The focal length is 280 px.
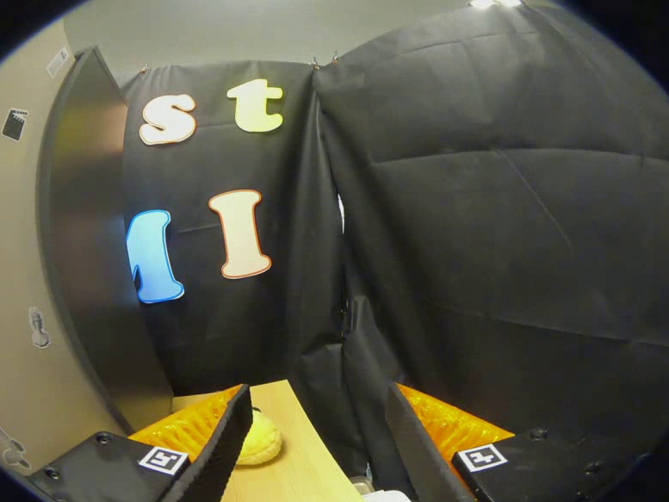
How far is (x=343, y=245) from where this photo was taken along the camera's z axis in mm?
962

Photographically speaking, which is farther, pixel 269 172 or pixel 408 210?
pixel 269 172

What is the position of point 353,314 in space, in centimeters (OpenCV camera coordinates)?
(6.9, 25.5, 95.3)

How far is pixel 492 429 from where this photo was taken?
78 mm

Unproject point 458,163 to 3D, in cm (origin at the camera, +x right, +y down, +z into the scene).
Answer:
(27.7, -22.7, 54.8)

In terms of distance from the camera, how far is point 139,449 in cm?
5.1

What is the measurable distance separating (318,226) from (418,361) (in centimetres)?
59.5

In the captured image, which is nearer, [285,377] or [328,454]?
[328,454]

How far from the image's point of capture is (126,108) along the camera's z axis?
425mm

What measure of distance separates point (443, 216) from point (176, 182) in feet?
2.516

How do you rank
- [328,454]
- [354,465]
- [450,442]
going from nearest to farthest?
1. [450,442]
2. [328,454]
3. [354,465]

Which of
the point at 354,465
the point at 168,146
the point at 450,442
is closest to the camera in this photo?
the point at 450,442

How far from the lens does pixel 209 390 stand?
77.9cm

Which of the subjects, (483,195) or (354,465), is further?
(354,465)

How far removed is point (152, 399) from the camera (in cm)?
38.5

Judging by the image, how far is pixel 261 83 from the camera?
86.5 centimetres

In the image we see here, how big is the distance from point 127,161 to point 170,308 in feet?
1.802

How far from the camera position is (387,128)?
0.698m

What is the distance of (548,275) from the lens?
0.404 metres

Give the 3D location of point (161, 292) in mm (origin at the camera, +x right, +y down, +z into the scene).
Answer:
(-506, 128, 687)

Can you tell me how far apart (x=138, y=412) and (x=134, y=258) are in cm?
51.5

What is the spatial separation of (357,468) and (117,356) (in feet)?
3.674

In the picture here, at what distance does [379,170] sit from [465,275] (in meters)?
0.399
